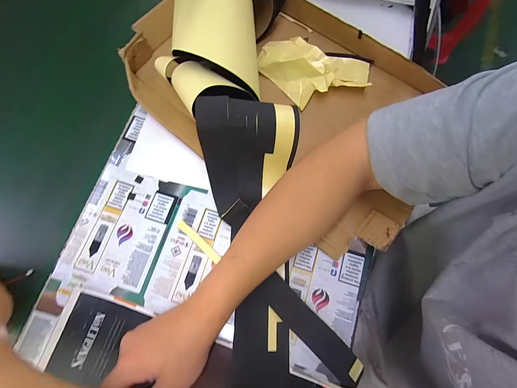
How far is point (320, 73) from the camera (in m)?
0.323
